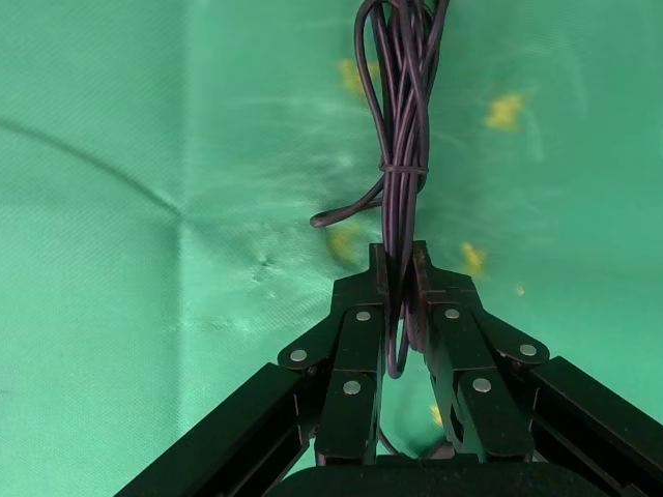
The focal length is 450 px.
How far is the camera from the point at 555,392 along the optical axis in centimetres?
8.5

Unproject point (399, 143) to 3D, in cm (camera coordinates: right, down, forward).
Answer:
(2.0, -3.1, 13.4)

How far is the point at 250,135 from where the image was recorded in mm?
161

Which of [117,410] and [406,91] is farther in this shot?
[117,410]

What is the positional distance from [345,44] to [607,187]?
0.117 metres

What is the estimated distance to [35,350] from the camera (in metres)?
0.185

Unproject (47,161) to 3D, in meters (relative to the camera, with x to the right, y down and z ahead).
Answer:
(-0.096, -0.030, 0.161)

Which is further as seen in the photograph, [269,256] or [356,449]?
[269,256]

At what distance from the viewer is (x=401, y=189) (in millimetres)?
137

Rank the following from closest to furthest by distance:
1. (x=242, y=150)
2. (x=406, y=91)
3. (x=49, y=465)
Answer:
(x=406, y=91) → (x=242, y=150) → (x=49, y=465)

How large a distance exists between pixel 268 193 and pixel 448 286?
3.00 inches

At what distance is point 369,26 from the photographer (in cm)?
14.9

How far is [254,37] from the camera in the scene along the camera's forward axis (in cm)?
15.1

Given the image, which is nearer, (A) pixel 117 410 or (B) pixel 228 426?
(B) pixel 228 426

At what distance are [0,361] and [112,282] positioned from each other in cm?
5.6

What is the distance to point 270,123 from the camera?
160 millimetres

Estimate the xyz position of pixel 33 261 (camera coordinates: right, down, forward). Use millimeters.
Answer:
(-108, 5, 173)

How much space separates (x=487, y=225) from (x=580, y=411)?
10.6cm

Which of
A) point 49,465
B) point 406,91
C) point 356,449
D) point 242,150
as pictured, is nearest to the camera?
point 356,449

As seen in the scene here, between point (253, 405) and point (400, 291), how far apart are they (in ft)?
0.237

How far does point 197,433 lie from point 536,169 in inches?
5.89

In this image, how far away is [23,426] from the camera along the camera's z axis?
7.72 inches

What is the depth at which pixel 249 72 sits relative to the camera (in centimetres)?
15.5
